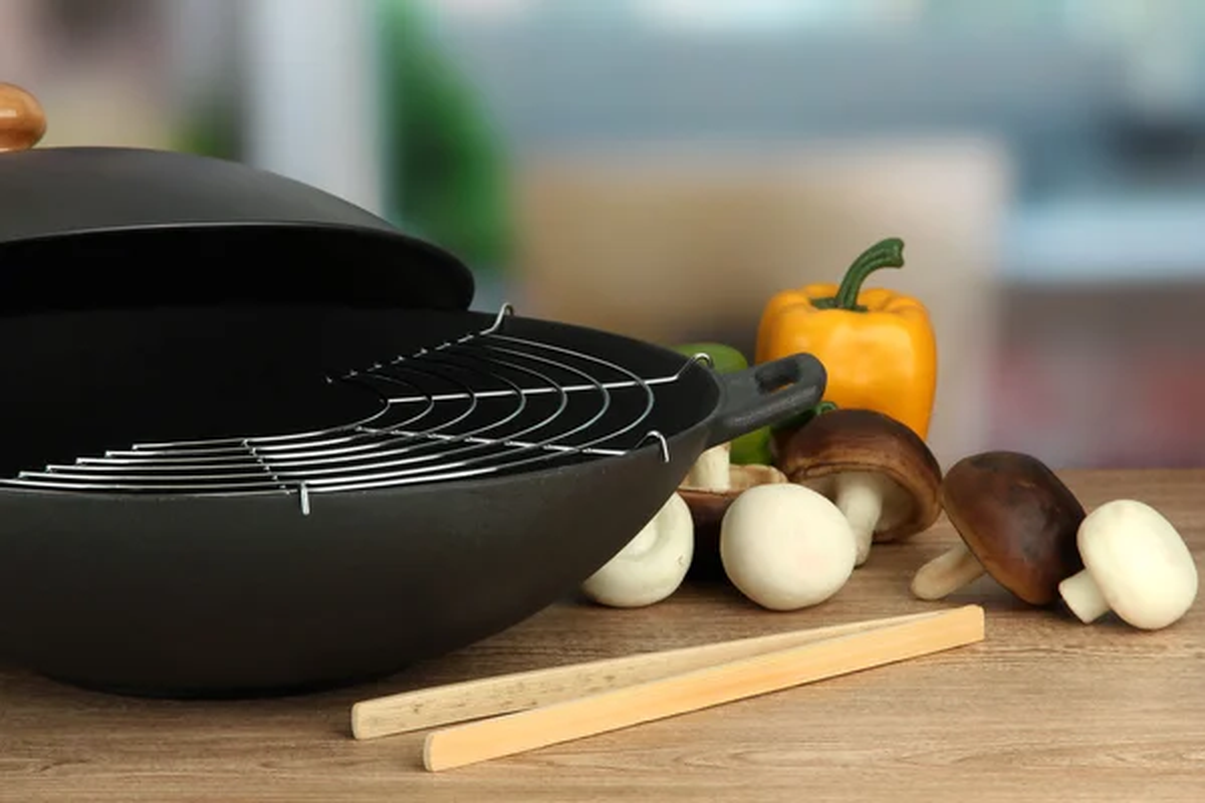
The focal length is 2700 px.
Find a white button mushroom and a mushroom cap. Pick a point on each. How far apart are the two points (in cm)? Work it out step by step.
White button mushroom: pixel (1131, 567), depth ≈ 99.2 cm
Mushroom cap: pixel (868, 456), depth ≈ 106.7 cm
Difference across the image ≈ 9.7 cm
Depth difference = 106.7 - 99.2 = 7.5 cm
Distance = sqrt(difference across the image^2 + depth difference^2) = sqrt(9.7^2 + 7.5^2) = 12.3 cm
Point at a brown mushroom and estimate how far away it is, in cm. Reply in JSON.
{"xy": [1007, 528], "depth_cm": 100.8}
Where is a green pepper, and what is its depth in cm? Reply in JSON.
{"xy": [734, 364], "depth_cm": 118.2}
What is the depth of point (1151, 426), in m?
1.291
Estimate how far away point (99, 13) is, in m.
1.222
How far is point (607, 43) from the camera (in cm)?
124.9
